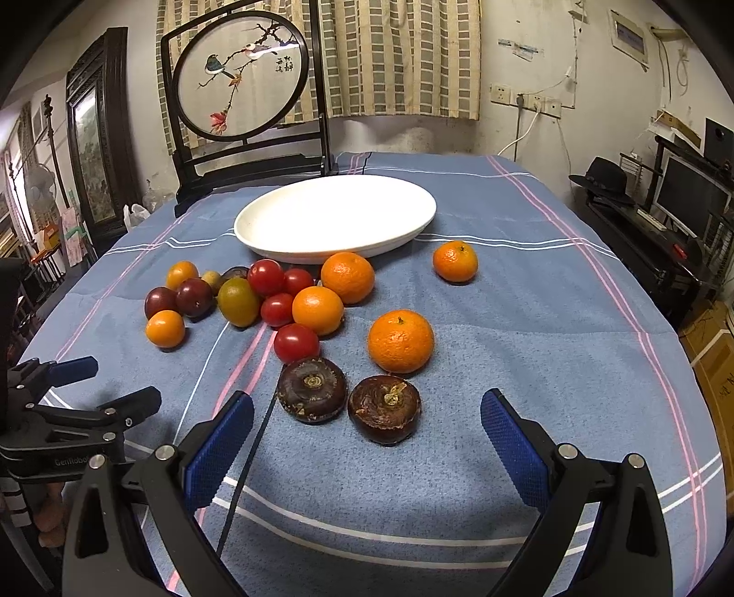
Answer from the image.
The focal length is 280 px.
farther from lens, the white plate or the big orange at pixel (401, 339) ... the white plate
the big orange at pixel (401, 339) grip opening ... 43 mm
